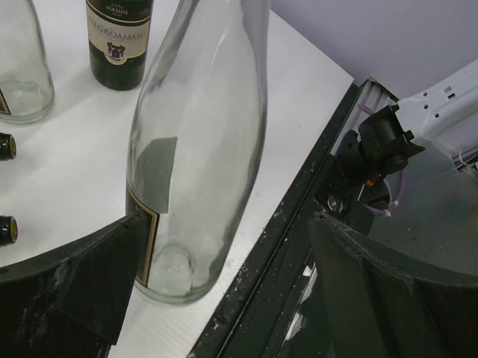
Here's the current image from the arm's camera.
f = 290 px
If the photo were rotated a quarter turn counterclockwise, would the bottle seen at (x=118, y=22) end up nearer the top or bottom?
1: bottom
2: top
1
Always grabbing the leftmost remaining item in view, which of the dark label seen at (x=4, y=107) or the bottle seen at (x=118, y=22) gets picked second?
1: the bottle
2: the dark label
1
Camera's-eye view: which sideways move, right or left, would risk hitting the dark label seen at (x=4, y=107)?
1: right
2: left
2
